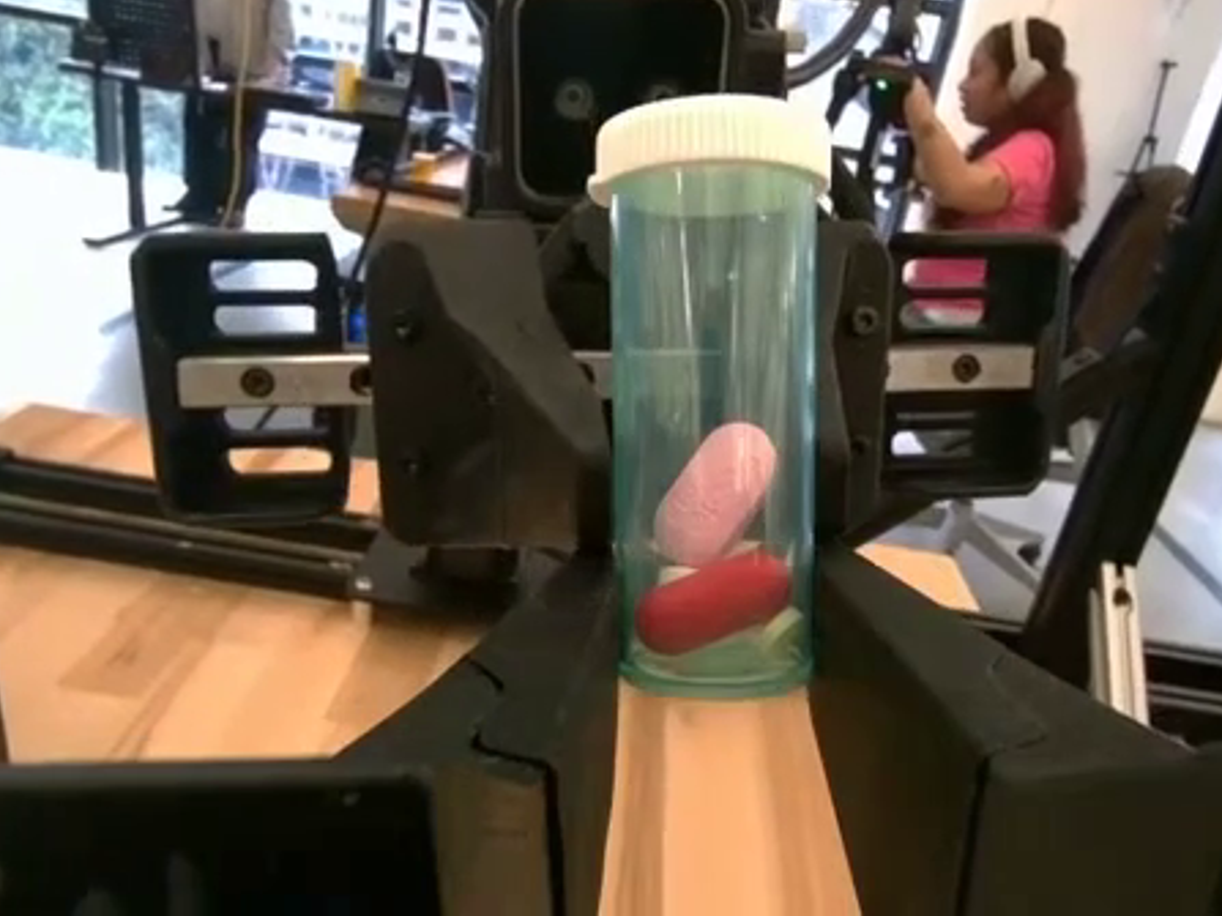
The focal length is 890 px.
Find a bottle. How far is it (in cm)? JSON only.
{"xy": [712, 162], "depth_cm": 9.7}
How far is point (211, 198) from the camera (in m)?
4.035
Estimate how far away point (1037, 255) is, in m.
0.195
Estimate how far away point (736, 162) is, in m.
0.097
